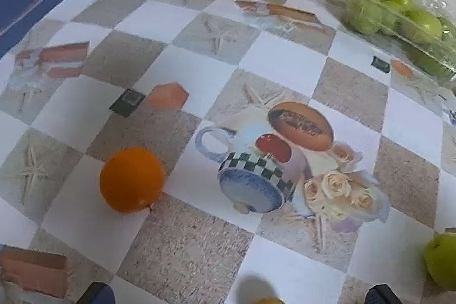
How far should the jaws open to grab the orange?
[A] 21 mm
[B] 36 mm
B
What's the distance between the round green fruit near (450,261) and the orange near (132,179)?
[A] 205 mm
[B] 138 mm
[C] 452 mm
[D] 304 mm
A
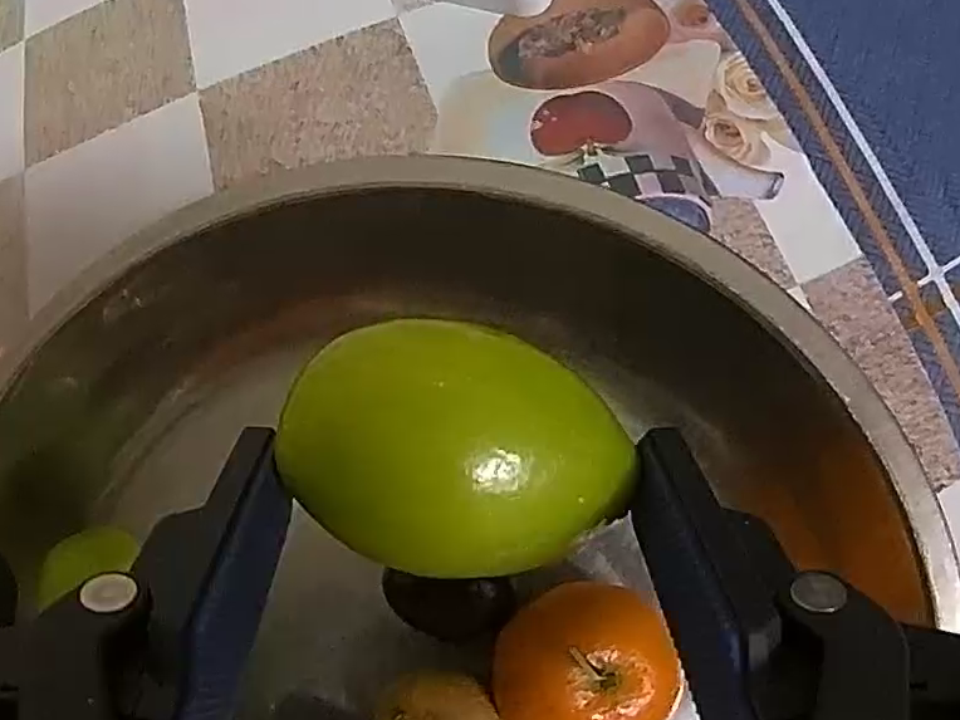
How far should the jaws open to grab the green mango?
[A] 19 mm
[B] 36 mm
B
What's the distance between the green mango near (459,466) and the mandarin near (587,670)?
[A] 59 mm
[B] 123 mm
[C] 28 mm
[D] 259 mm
A
